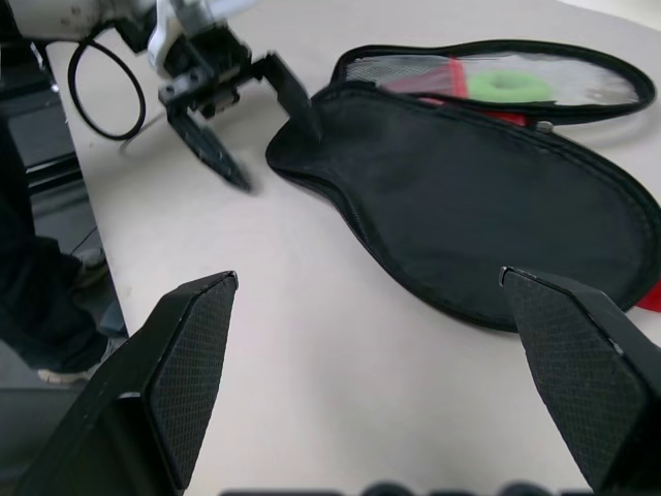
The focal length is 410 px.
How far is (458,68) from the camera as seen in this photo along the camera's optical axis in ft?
1.320

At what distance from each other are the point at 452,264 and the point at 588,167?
141 mm

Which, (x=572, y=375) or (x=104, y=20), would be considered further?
(x=104, y=20)

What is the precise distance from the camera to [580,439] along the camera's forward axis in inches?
2.86

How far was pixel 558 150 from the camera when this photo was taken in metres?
0.301

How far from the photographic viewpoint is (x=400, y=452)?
0.596 ft

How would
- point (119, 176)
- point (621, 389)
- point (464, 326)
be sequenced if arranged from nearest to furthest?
point (621, 389), point (464, 326), point (119, 176)

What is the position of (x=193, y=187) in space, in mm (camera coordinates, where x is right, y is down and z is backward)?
(-103, -47, -318)

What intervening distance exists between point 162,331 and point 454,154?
0.284 m

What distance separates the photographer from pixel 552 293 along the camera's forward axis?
0.270 ft

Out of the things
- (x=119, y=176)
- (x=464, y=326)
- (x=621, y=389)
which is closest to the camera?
(x=621, y=389)

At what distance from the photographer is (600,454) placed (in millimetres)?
67

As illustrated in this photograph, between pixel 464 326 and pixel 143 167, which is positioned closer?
pixel 464 326

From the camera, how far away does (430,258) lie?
24.3 cm

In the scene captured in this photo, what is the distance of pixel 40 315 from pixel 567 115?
97.4 cm

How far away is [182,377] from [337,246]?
0.206m

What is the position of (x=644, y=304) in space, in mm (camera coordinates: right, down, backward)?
(178, 32, -225)

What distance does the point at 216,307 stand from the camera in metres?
0.090

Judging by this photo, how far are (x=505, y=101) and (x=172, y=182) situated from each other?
294 millimetres

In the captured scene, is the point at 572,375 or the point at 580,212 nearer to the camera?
the point at 572,375

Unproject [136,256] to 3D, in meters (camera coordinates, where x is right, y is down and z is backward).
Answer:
(-0.128, 0.006, -0.275)

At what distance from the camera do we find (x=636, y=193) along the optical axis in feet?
0.876
